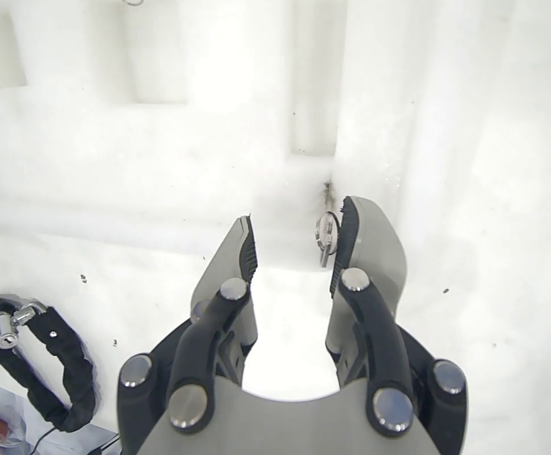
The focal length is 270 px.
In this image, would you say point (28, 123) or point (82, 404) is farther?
point (82, 404)

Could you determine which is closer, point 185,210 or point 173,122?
point 173,122

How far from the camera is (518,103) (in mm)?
119

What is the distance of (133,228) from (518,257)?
0.881ft

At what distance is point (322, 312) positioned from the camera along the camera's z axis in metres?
0.21

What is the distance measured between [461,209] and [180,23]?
0.609 feet

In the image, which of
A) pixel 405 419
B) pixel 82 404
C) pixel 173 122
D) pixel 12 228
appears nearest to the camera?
pixel 405 419

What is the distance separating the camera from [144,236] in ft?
0.72

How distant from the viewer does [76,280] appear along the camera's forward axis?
27.0 cm

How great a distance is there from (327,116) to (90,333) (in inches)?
12.76

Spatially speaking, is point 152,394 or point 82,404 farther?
point 82,404

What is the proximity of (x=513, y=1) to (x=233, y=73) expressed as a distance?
140mm

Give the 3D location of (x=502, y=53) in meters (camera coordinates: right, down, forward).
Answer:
(0.109, -0.084, 0.112)

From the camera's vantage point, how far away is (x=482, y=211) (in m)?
0.15

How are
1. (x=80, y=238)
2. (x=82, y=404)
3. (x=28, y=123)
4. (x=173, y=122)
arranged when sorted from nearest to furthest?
(x=173, y=122), (x=28, y=123), (x=80, y=238), (x=82, y=404)

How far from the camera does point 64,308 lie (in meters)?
0.29

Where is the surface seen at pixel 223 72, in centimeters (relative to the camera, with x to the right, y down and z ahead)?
(-2.9, -8.3, 14.5)

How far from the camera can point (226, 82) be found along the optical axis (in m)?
0.15

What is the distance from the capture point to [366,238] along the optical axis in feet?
0.32

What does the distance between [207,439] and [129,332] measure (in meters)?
0.27

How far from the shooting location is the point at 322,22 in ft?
0.41

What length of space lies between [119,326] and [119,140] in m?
0.19

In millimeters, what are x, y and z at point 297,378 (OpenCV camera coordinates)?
(19, 137, 249)
